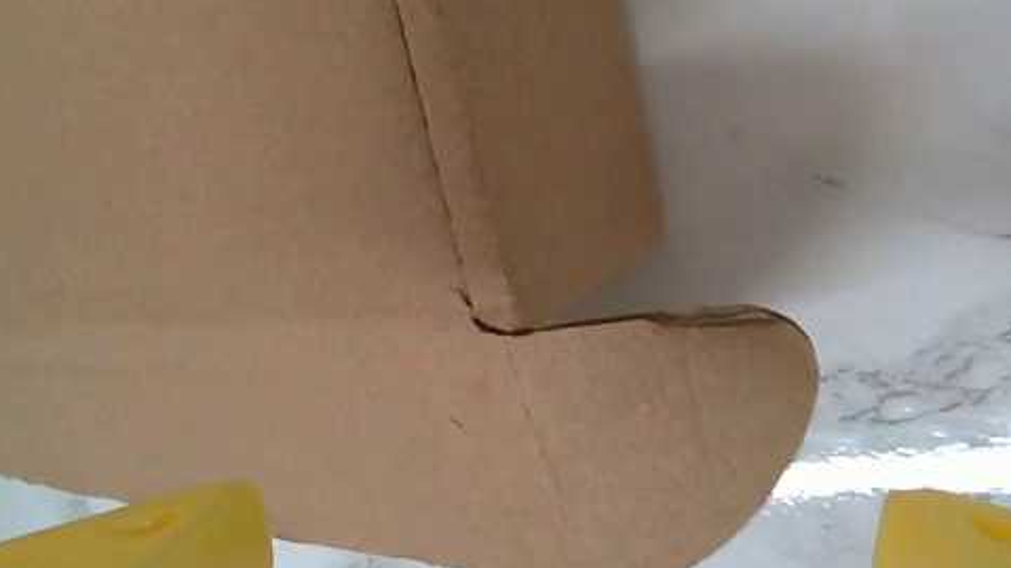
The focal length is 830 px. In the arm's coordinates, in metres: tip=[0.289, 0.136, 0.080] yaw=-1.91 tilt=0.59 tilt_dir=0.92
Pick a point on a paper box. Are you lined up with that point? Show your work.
Paper box: pixel (169, 53)
Where the gripper would land: (667, 437)
Error right in the picture: about -0.089 m
Error up in the picture: about 0.048 m
Picture right, in the arm's axes = (cos(yaw), sin(yaw)) = (cos(-1.91), sin(-1.91)) = (-0.333, -0.943)
Picture up, in the arm's axes = (-sin(yaw), cos(yaw)) = (0.943, -0.333)
Move = error right * picture right + error up * picture up = -0.089 * (-0.333, -0.943) + 0.048 * (0.943, -0.333) = (0.075, 0.068) m
Goal = tip + move = (0.289, 0.136) + (0.075, 0.068) = (0.364, 0.204) m
Distance to move = sqrt(0.075^2 + 0.068^2) = 0.101 m
Lined up (within 0.02 m)? 0.101 >= 0.02, so no
